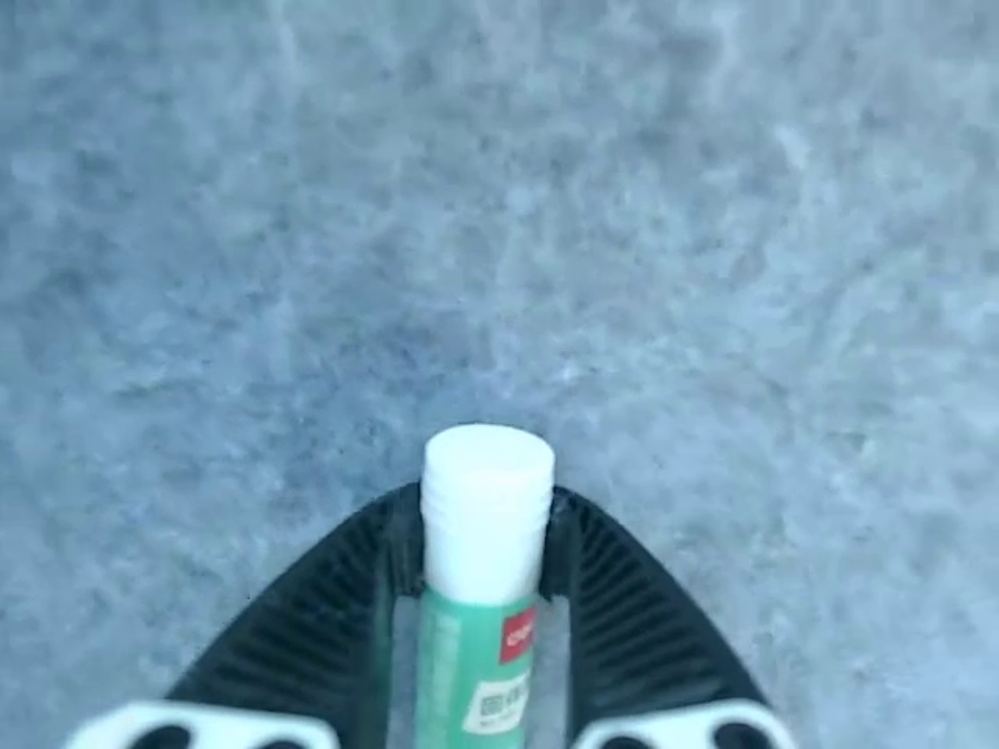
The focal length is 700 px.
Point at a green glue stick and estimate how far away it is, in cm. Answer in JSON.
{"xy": [487, 482], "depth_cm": 10.4}
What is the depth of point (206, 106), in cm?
10.3
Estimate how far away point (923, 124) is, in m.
0.099
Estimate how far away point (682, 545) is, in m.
0.124
